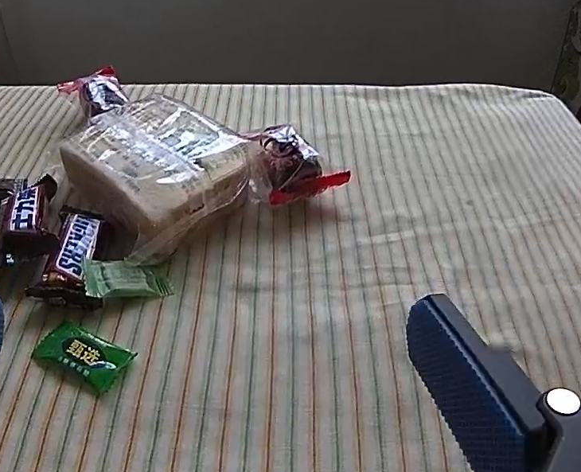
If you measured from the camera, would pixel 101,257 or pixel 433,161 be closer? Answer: Pixel 101,257
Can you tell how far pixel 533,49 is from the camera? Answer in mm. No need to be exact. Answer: 791 millimetres
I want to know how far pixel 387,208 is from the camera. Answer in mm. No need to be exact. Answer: 304 millimetres
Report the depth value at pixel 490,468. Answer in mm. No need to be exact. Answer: 75 millimetres
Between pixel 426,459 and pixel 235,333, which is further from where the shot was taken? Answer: Pixel 235,333
